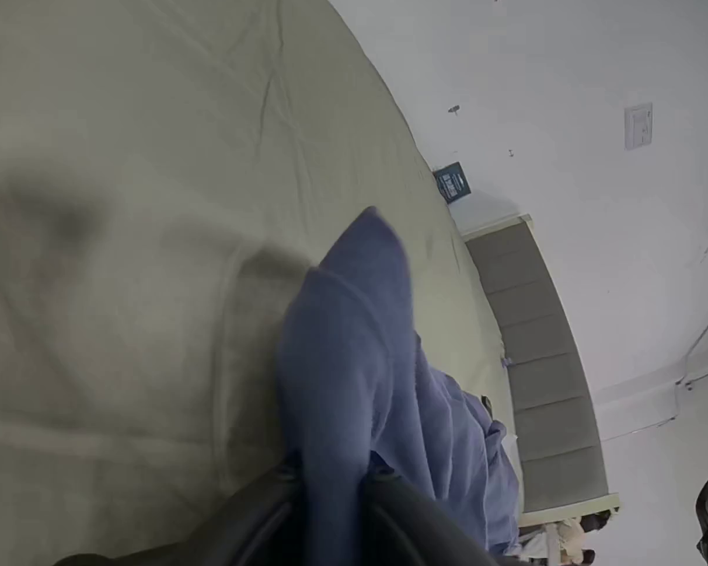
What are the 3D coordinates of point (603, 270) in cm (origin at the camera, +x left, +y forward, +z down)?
(-159.4, 173.7, -12.0)

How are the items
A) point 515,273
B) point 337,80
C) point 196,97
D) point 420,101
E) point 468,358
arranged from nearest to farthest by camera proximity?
point 196,97 < point 337,80 < point 468,358 < point 420,101 < point 515,273

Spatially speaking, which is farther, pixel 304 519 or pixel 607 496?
pixel 607 496

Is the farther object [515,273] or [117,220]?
[515,273]

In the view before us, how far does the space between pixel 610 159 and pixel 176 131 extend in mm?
1665

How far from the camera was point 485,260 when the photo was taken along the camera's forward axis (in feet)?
4.357

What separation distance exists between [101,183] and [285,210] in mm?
96

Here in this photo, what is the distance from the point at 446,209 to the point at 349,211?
0.981 metres

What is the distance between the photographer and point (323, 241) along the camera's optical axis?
0.191 m

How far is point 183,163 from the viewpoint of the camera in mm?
107

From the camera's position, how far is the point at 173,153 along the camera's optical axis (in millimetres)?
104

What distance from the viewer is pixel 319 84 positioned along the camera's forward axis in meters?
0.290

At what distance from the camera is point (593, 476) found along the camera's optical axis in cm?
69.6

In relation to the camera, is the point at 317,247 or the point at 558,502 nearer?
the point at 317,247

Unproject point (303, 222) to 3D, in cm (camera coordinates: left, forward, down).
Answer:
(2.7, 17.6, -3.3)

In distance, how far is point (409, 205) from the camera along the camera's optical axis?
1.565 feet

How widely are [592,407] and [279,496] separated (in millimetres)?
1123

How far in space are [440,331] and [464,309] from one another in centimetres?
28.7

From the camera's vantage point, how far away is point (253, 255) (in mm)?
130

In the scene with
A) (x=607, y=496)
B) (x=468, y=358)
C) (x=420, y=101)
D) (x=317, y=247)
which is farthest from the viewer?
(x=420, y=101)

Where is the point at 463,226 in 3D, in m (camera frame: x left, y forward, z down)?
(-0.519, 1.510, -0.276)

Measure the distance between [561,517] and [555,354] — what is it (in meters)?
0.534

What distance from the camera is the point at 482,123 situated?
1.088m
